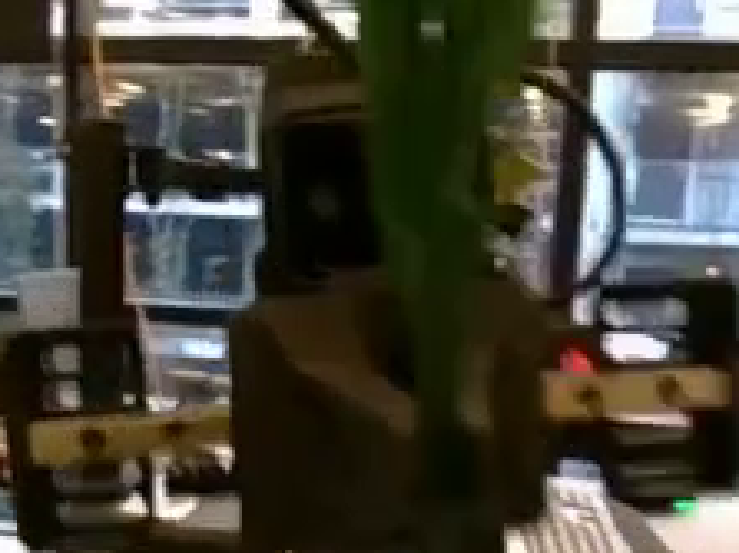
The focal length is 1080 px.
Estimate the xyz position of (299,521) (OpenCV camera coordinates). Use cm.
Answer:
(-1.6, 5.6, 23.8)

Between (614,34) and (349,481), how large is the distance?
10.690ft

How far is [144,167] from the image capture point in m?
1.097

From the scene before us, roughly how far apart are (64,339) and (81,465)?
3.3 centimetres

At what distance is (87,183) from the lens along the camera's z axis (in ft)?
3.553

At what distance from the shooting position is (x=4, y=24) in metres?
3.297

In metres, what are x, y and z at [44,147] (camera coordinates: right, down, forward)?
(-1.036, -0.404, 3.413)

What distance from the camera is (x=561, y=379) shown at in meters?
0.272

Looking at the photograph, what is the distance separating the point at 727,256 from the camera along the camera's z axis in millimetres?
3363

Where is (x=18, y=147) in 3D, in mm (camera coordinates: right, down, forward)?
(-1124, -406, 3418)

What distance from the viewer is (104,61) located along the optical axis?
3389 mm

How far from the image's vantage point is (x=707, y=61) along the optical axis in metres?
3.301

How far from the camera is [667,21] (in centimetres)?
330.4

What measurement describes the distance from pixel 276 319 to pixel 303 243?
5.0 centimetres

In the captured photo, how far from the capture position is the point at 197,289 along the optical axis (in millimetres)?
3401

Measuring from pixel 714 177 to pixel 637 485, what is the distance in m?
3.227
